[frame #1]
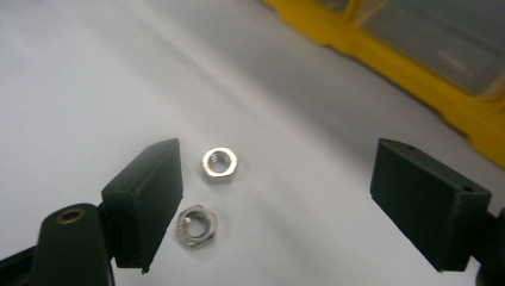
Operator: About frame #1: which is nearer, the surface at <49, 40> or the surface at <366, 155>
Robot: That's the surface at <366, 155>.
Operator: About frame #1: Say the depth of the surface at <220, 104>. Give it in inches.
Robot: 7.9 inches or so.
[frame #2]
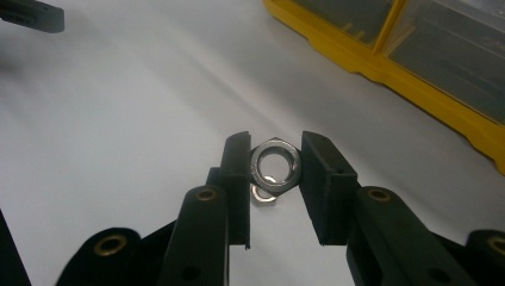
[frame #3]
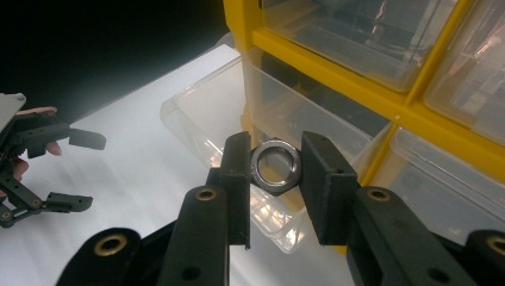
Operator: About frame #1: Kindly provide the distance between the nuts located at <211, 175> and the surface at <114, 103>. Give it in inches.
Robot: Somewhere around 4.0 inches.
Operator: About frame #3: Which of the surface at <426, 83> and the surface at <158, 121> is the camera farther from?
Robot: The more distant is the surface at <158, 121>.
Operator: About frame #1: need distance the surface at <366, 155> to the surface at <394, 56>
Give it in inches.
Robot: Close to 3.2 inches.
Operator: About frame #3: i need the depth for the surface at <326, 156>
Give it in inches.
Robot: I'd say 3.3 inches.
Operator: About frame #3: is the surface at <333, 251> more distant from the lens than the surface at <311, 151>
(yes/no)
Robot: Yes.
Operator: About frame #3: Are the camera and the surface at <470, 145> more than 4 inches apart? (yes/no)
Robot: Yes.
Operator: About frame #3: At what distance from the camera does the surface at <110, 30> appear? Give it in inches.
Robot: The depth is 17.6 inches.
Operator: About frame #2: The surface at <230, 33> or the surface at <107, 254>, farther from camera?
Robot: I'd go with the surface at <230, 33>.
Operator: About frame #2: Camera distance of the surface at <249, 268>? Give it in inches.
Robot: It's 7.2 inches away.
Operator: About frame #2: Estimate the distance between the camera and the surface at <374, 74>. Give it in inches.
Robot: Looks like 9.1 inches.
